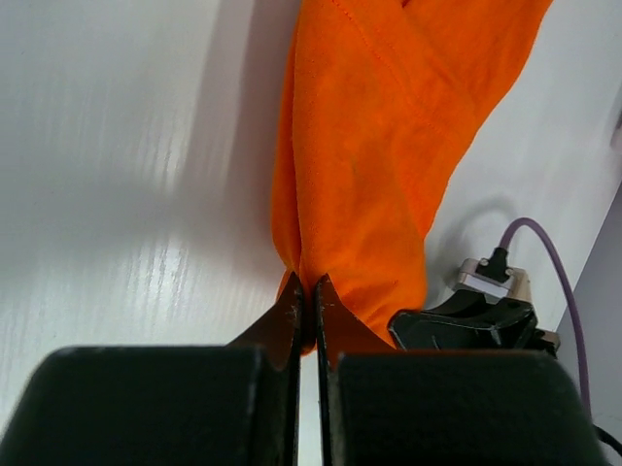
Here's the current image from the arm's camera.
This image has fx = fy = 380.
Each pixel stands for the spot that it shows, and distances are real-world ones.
Any idea how far pixel <92, 21> is from pixel <377, 254>? No need to be exact. Write numbers in words.
fifteen centimetres
Compared with pixel <472, 210>, is pixel <353, 241> closer to the camera?
yes
What's the distance to pixel <413, 287> from the camera position? No need to be exact. Write numbers in words.
twenty-three centimetres
Which of pixel <92, 21> or pixel <594, 221> is the shorter distance from the camera?
pixel <92, 21>
What's the range from the camera to pixel <132, 202>? No need to be exact. Write numbers in words.
fourteen centimetres
Let me know the depth of pixel <377, 254>. No need to be exact. Write numbers in words.
nineteen centimetres
